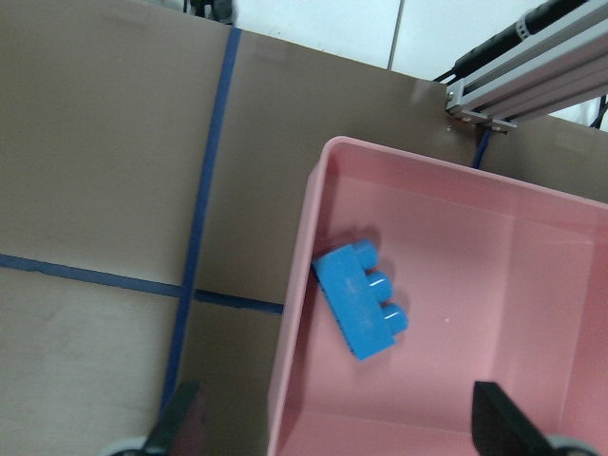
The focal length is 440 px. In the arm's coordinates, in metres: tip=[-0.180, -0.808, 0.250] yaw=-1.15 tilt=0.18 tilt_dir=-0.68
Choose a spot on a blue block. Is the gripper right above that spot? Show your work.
Blue block: pixel (355, 294)
Where the gripper would land: (290, 308)
Error right in the picture ≈ 0.066 m
Error up in the picture ≈ -0.004 m
Picture right, in the arm's axes = (cos(yaw), sin(yaw)) = (cos(-1.15), sin(-1.15)) = (0.408, -0.913)
Picture up, in the arm's axes = (-sin(yaw), cos(yaw)) = (0.913, 0.408)
Move = error right × picture right + error up × picture up = 0.066 × (0.408, -0.913) + (-0.004) × (0.913, 0.408) = (0.023, -0.062) m
New position = tip + move = (-0.180, -0.808) + (0.023, -0.062) = (-0.157, -0.870) m
Distance to move = √(0.023² + (-0.062)²) = 0.066 m
Lined up (within 0.02 m)? 0.066 ≥ 0.02, so no
